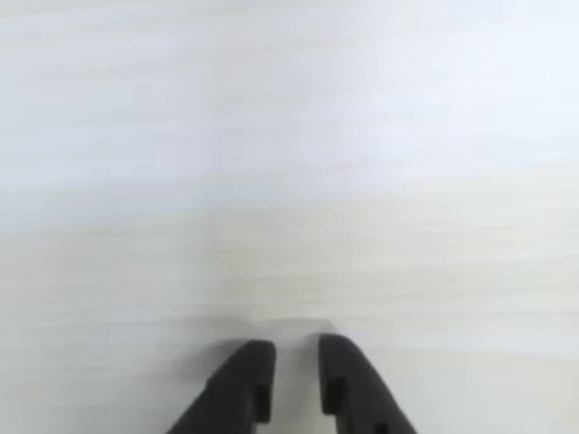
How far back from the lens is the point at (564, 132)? 12.7 cm.
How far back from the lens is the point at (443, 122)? 12.5 cm.
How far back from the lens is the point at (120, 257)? 12.0 cm.
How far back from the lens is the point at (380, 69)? 12.3 cm.
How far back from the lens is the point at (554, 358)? 12.9 cm.
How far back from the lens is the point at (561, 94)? 12.6 cm.
